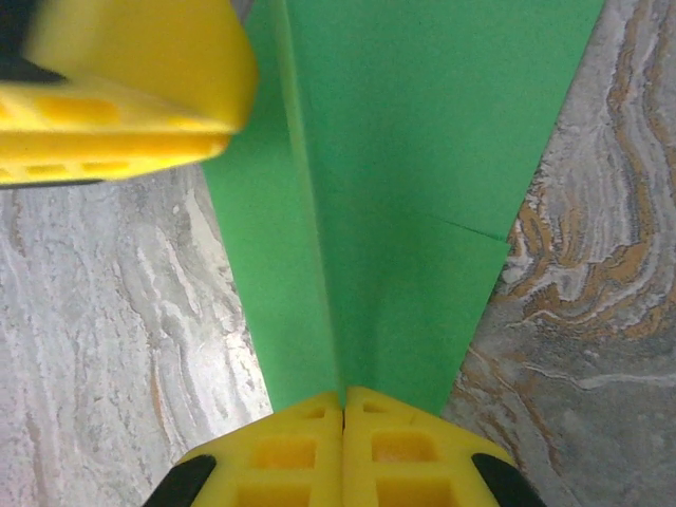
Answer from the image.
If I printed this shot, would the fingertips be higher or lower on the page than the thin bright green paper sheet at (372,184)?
Lower.
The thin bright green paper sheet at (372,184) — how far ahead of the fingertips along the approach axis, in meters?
0.037 m.
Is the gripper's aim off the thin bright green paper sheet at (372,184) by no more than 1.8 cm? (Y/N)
N.
